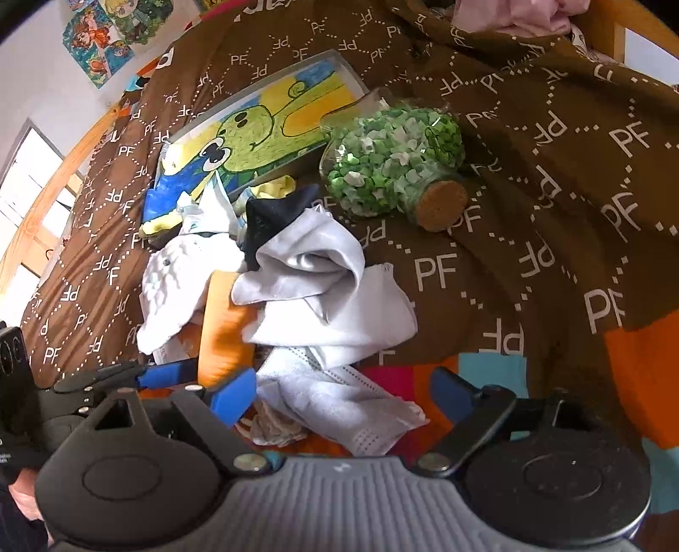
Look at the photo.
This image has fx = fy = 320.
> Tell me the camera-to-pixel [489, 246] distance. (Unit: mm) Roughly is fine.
215 millimeters.
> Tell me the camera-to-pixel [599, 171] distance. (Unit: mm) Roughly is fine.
141 millimeters.
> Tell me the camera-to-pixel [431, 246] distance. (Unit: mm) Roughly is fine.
239 millimeters.
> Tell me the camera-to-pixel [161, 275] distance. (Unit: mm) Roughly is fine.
249 millimeters.
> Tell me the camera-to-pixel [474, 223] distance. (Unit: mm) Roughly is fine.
231 millimeters.
